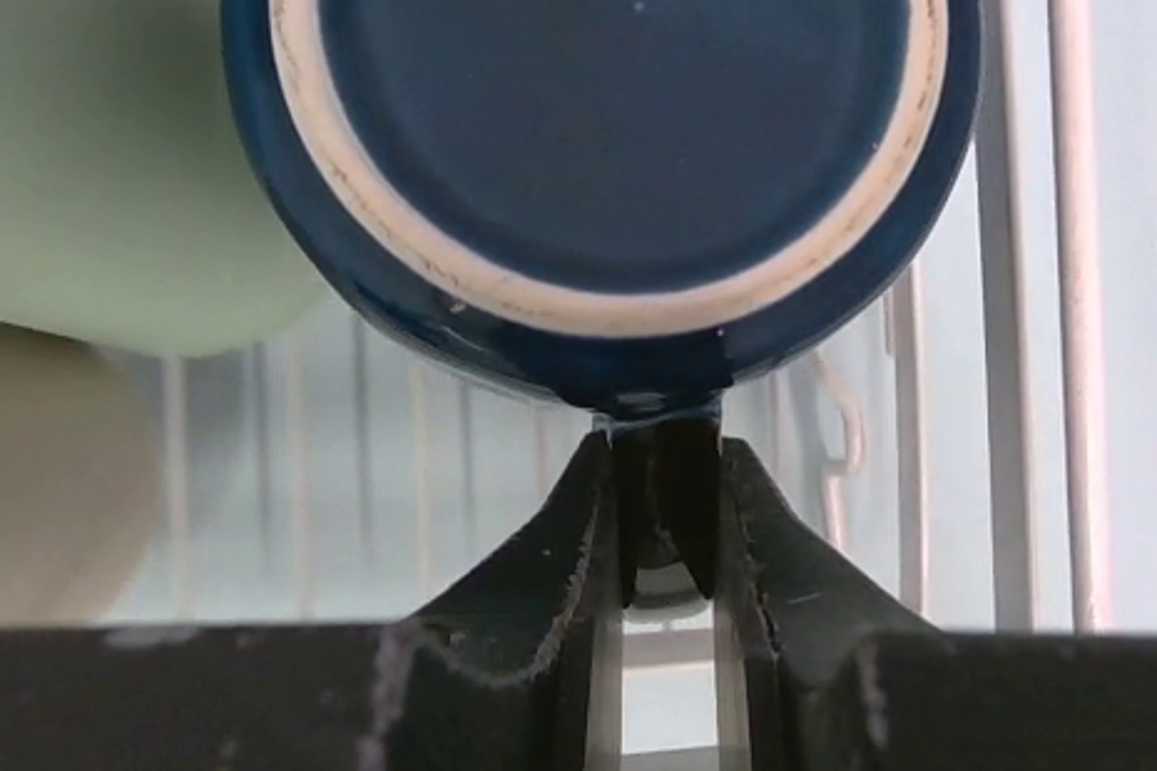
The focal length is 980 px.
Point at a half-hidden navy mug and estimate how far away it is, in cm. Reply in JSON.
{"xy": [605, 23], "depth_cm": 10.9}
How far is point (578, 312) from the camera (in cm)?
10.2
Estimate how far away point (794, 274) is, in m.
0.106
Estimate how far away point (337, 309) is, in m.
0.248
